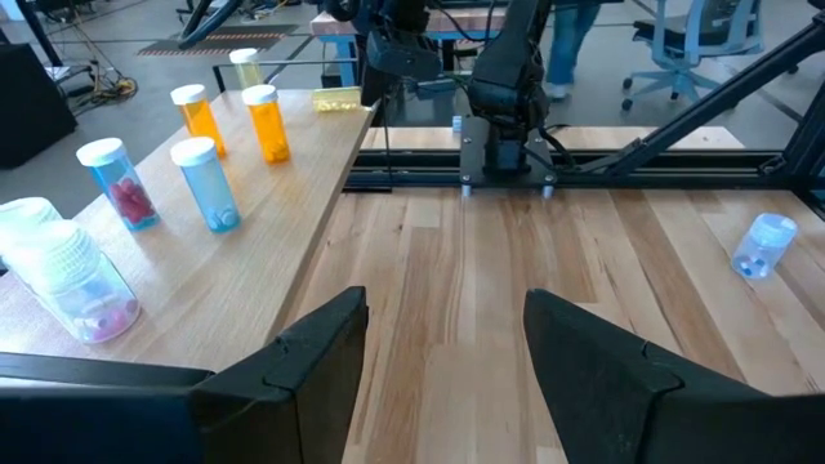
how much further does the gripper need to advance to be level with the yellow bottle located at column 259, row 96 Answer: 25.1 centimetres
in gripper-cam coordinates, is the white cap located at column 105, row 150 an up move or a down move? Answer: Up
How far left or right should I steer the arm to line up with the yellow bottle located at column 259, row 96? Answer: Left by 13.4 centimetres
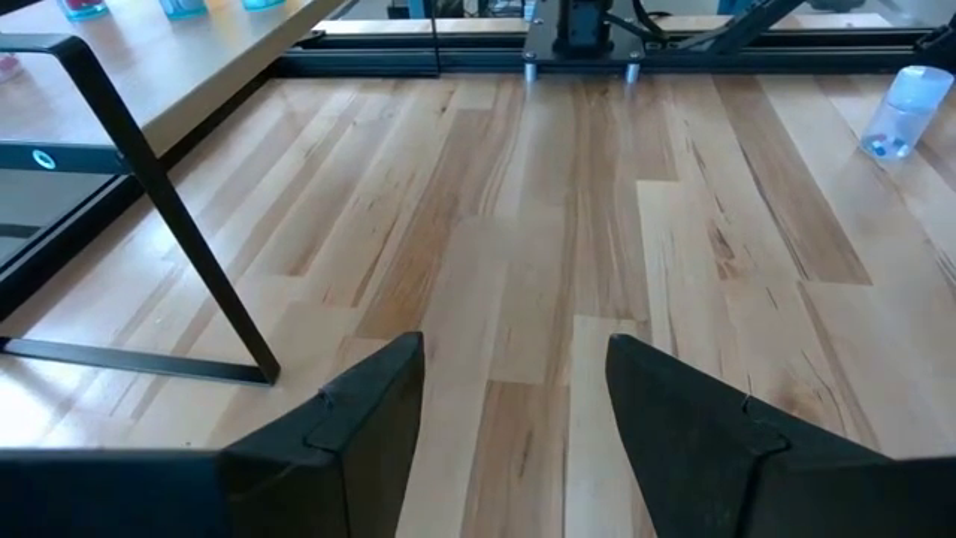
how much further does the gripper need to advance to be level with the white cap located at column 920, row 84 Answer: 26.9 centimetres
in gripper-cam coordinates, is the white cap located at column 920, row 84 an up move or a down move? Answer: Up
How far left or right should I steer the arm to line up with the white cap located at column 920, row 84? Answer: Right by 29.9 centimetres
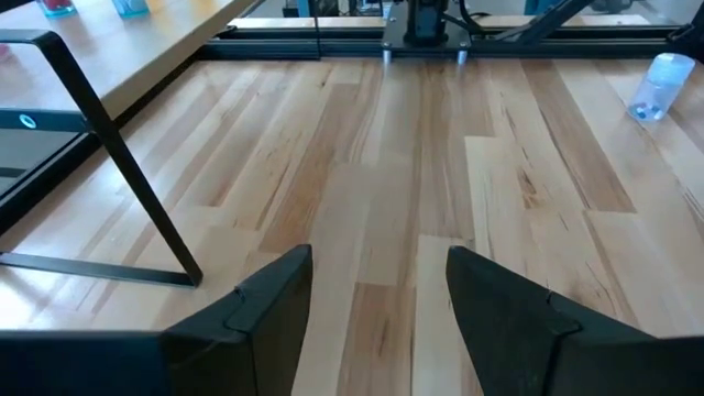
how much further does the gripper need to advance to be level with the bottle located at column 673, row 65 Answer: 27.0 centimetres
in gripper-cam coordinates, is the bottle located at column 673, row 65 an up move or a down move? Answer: Up
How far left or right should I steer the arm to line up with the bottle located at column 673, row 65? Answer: Right by 29.7 centimetres
